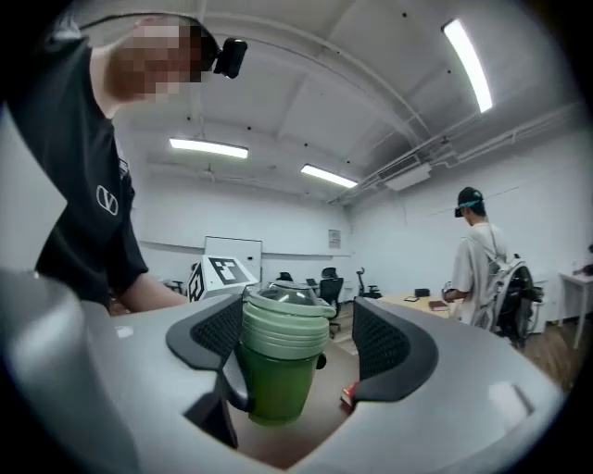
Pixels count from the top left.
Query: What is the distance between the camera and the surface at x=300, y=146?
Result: 251.3 cm.
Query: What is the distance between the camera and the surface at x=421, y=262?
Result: 230.9 cm.
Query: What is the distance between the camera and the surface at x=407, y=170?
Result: 212.1 cm.
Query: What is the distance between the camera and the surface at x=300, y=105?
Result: 171.2 cm.
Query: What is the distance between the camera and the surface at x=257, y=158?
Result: 278.8 cm.
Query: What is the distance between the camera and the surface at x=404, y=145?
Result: 218.9 cm.
